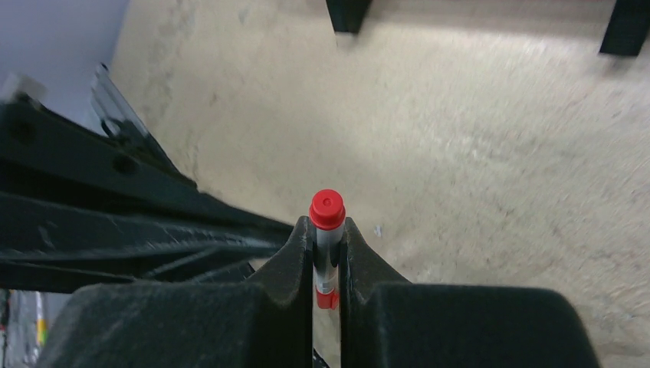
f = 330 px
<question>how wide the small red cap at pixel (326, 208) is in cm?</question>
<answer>1.1 centimeters</answer>
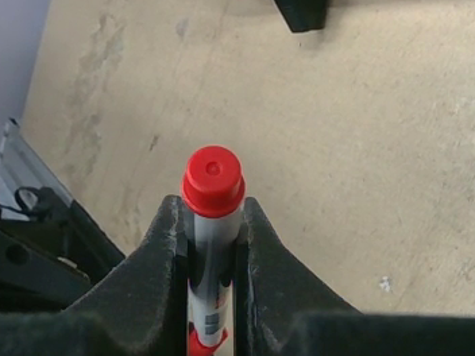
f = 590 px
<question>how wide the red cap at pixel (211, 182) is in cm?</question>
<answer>1.1 centimeters</answer>
